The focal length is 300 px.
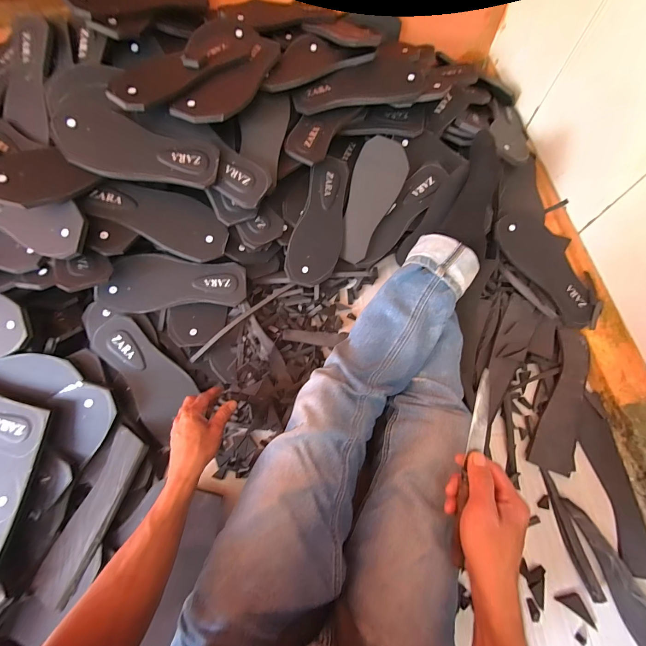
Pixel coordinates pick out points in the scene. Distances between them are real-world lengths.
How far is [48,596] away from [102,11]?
91.4cm

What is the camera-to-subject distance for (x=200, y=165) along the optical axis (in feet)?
1.643

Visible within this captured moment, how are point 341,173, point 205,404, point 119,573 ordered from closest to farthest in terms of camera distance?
point 119,573, point 205,404, point 341,173

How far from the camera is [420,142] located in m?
0.597

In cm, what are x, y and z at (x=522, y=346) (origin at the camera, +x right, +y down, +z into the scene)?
(35.6, 4.2, 53.6)

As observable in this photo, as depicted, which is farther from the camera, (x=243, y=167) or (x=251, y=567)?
(x=243, y=167)

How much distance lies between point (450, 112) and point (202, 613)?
2.968 ft

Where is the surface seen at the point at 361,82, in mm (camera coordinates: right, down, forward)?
(73, -453, 565)

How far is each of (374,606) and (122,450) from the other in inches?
16.91

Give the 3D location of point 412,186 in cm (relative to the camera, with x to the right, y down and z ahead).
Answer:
(17.9, -27.4, 60.3)

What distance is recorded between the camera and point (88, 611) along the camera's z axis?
30.0cm

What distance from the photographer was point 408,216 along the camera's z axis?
610 millimetres

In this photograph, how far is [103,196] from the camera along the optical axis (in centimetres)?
48.9

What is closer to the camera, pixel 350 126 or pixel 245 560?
pixel 245 560

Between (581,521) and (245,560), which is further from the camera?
(581,521)

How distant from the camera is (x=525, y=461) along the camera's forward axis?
0.508 metres

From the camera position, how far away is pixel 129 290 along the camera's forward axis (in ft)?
1.757

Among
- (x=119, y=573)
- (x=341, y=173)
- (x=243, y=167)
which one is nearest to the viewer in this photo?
(x=119, y=573)

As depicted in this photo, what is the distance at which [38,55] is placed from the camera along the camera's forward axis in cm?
50.6

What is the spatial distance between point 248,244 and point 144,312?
0.732 ft

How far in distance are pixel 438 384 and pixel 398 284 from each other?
168mm

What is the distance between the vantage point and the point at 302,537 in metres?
0.361

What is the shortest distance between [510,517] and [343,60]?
749 millimetres
